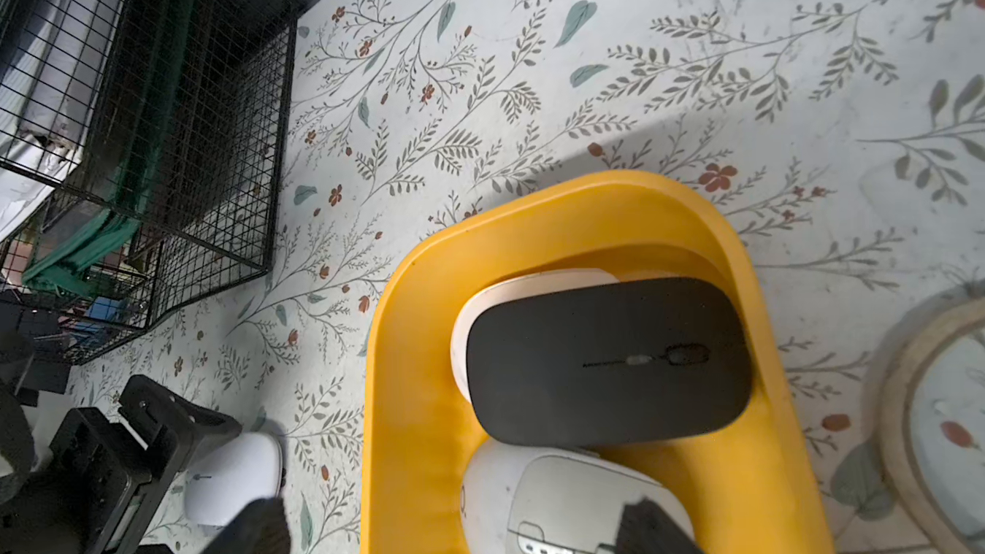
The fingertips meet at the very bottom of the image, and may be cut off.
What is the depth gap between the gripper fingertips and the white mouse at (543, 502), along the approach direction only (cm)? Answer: 6.7 cm
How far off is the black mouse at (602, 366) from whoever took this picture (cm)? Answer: 19.0 cm
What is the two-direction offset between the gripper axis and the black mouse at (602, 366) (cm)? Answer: right: 5.5 cm / down: 3.6 cm
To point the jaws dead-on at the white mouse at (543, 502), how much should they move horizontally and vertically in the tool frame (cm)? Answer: right: 3.3 cm / down: 8.0 cm
